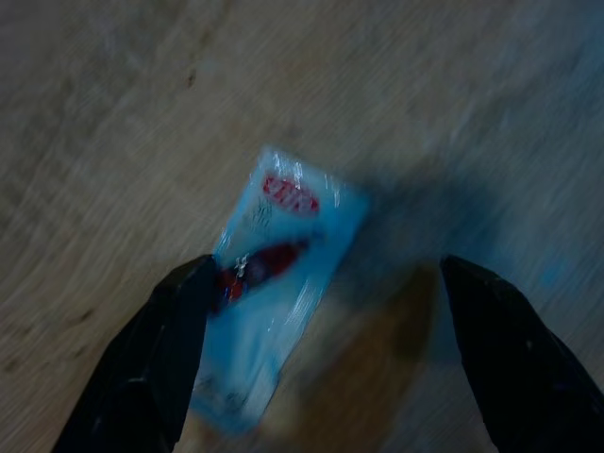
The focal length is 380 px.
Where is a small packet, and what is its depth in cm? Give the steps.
Location: (296, 219)
Endpoints: (199, 412), (319, 171)
Size in pixels = √((319 - 199)² + (412 - 171)²) = 269 px
Actual size ≈ 7.9 cm
Depth = focal length × actual size / size in pixels = 380 × 7.9 / 269 = 11.2 cm
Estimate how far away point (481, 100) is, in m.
0.11
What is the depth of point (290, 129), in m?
0.12
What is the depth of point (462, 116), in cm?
11.4
